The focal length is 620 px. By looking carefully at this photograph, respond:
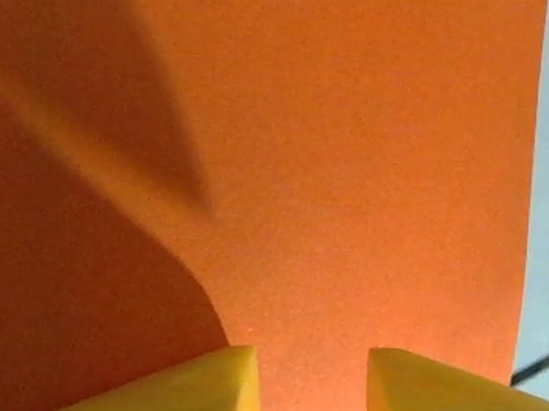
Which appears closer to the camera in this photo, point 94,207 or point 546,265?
point 94,207

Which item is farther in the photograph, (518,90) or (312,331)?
(518,90)

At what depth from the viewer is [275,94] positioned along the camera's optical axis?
0.09 meters

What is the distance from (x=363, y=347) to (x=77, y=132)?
0.213 feet

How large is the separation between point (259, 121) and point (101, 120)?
2.3 centimetres

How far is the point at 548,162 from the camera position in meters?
0.14

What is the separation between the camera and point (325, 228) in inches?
3.98

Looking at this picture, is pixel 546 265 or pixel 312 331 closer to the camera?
pixel 312 331

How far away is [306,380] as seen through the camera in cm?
10.6

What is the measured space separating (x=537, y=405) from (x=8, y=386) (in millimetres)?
62

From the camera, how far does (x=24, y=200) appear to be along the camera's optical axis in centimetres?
7.2

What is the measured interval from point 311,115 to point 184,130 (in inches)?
0.86

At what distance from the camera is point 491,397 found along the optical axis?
75 millimetres

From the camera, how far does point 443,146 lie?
116 millimetres

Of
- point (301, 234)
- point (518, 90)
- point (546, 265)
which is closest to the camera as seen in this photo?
point (301, 234)

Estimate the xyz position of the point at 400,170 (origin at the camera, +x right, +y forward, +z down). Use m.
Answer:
(0.022, 0.110, -0.006)

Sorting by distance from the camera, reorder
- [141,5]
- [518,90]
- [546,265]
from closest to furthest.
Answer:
[141,5] < [518,90] < [546,265]

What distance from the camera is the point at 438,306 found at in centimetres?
12.5

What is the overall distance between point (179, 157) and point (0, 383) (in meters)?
0.03

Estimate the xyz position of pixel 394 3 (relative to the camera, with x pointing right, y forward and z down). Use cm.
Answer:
(2.0, 10.0, -3.4)

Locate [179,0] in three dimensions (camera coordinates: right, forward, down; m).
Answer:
(-0.012, 0.077, -0.026)

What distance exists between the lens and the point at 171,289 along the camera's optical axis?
0.283 ft

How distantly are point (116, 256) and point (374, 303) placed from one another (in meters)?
0.05
